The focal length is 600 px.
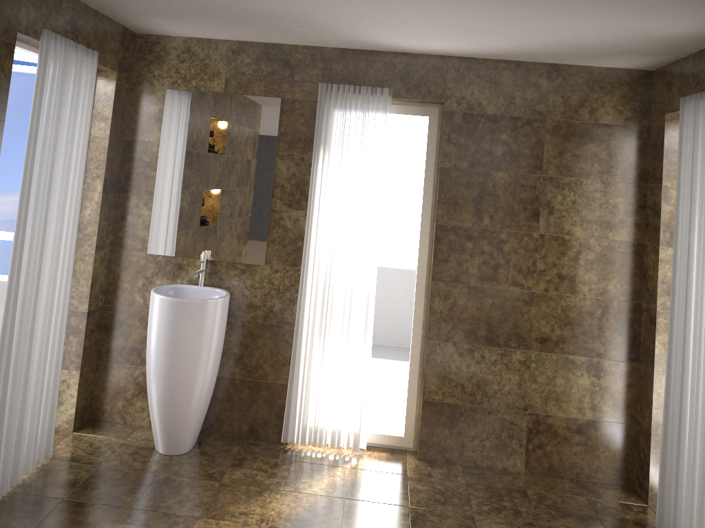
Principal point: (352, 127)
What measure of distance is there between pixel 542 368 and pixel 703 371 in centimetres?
102

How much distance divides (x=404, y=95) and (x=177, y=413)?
229 cm

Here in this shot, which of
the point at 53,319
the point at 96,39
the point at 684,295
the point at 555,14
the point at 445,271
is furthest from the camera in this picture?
the point at 445,271

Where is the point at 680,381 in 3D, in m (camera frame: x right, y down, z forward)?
(1.63, 1.27, 2.96)

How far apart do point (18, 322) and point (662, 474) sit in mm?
3305

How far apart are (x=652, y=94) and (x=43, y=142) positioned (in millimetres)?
3490

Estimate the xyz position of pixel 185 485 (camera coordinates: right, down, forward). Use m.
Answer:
(-0.87, 1.86, 3.09)

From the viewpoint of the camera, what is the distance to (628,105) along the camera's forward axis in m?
3.71

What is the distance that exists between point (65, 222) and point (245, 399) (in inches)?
61.2

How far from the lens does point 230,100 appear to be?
388 centimetres

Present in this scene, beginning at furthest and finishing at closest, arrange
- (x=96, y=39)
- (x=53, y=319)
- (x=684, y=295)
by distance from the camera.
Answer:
(x=96, y=39), (x=53, y=319), (x=684, y=295)

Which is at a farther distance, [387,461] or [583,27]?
[387,461]

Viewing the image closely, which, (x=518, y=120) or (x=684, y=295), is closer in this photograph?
(x=684, y=295)

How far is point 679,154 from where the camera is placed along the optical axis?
319cm

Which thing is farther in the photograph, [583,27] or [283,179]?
[283,179]

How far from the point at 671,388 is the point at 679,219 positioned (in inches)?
34.0

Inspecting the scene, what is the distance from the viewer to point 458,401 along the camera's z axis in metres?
3.62

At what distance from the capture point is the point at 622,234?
3639 mm

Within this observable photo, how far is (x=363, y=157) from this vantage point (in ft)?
12.3

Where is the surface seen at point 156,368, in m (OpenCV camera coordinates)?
(-1.10, 1.36, 3.35)

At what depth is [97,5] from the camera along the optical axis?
3.34 m

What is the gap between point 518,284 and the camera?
3.65 meters

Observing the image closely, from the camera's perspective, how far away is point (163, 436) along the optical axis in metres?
3.37
